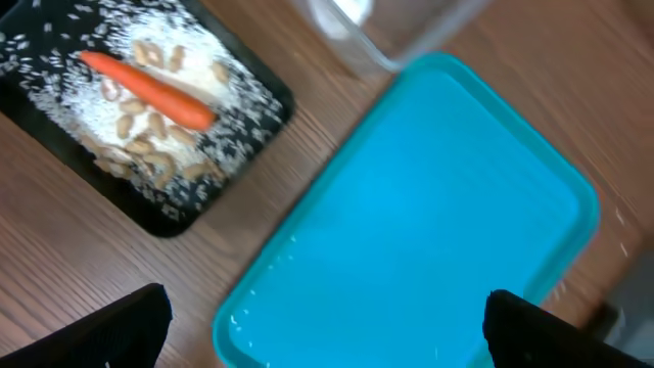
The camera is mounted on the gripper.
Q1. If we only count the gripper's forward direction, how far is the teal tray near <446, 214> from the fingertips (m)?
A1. about 0.260 m

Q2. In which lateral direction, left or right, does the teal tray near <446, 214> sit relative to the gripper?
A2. right

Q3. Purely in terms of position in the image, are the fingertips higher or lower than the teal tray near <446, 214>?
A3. lower

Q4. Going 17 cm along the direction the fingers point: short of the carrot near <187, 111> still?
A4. yes

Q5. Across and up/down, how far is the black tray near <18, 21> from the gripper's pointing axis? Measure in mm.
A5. 286 mm left, 73 mm up

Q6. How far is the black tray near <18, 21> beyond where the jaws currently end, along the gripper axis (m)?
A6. about 0.269 m

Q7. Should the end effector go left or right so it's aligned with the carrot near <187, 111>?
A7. left

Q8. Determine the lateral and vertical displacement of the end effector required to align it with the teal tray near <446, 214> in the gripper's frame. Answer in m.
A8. 0.137 m right, 0.127 m down

